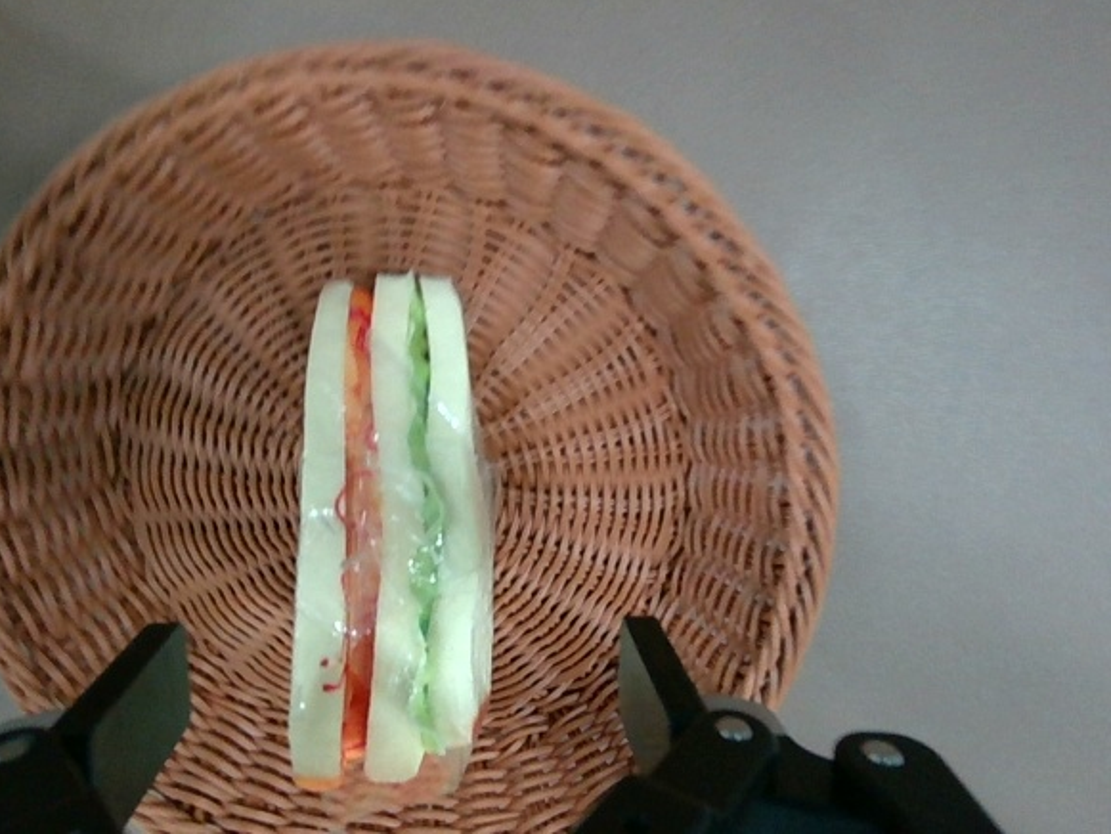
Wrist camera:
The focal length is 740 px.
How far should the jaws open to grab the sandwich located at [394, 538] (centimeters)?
5.3 cm.
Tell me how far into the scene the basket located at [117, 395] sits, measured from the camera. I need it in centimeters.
27.9 cm.
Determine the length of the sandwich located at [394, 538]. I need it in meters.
0.149 m.
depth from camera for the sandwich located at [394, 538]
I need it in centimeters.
20.0 cm.
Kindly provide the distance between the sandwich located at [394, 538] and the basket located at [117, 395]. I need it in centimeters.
14.6 cm.
